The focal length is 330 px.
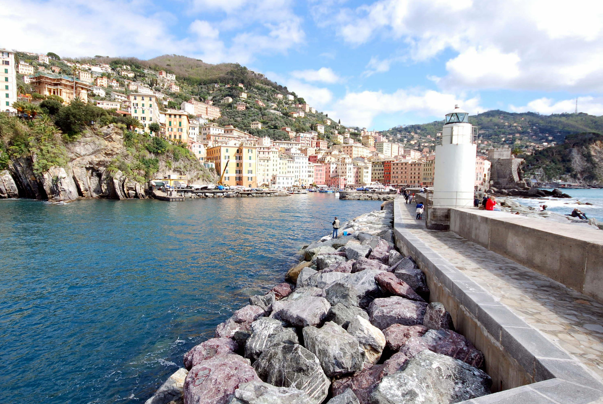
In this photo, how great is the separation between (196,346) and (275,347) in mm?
1974

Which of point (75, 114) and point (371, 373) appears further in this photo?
point (75, 114)

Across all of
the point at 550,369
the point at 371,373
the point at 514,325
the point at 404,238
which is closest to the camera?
the point at 550,369

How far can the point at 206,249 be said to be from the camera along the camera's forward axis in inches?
693

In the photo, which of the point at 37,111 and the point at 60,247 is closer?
the point at 60,247

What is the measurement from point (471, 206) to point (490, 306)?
851 centimetres

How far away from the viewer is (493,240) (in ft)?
28.1

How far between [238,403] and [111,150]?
58.3 metres

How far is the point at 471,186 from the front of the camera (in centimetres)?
1217

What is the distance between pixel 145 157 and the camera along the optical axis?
56.7m

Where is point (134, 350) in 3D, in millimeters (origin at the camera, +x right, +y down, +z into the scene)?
(-3881, 3437, 7131)

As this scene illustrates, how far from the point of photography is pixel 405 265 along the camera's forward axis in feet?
28.2

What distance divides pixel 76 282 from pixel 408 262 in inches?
453

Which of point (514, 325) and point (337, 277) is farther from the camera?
point (337, 277)

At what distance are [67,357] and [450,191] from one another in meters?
12.3

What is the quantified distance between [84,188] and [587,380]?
60.0 m

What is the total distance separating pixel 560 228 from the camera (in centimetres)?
682

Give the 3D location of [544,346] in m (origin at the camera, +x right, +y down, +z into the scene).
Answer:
(2.40, 1.45, 3.51)

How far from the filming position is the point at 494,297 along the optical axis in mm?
4991

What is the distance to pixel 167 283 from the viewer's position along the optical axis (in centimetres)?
1171

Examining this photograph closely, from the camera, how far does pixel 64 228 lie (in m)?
22.1

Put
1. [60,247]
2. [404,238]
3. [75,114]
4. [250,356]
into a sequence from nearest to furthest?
[250,356] < [404,238] < [60,247] < [75,114]

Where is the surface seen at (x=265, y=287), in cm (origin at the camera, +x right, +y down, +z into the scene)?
(-137, 311, 1166)
